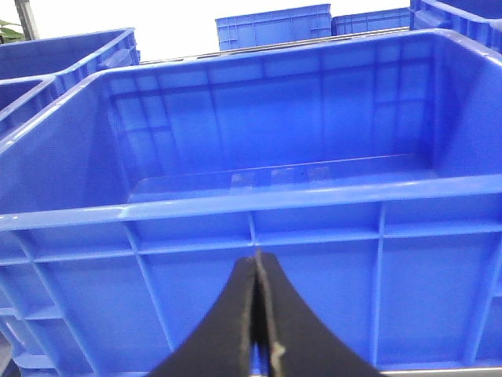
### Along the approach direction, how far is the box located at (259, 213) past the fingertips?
8.2 centimetres along the approach axis.

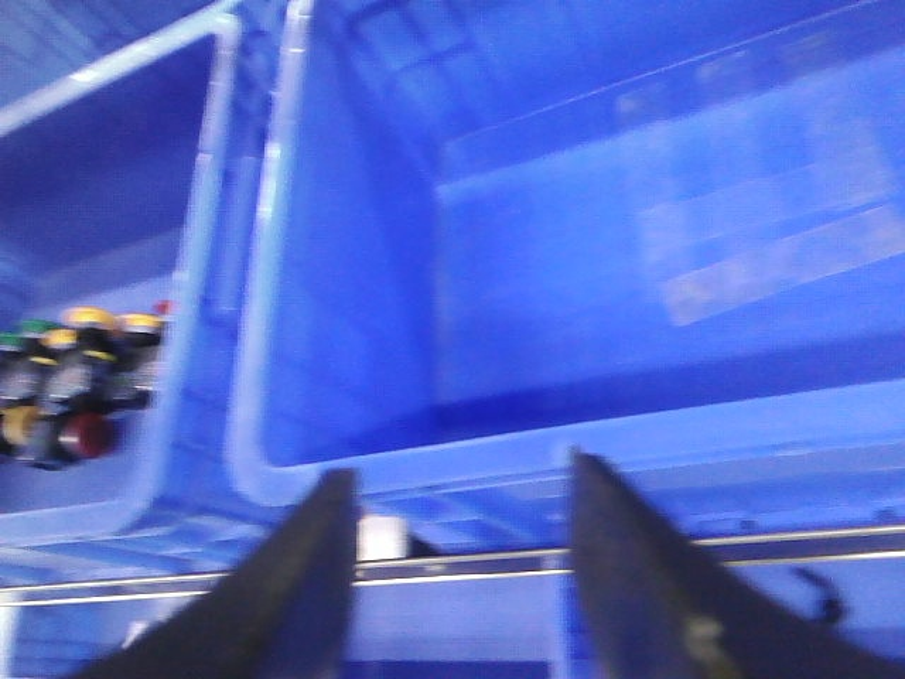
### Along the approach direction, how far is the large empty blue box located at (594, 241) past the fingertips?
32.6 centimetres along the approach axis.

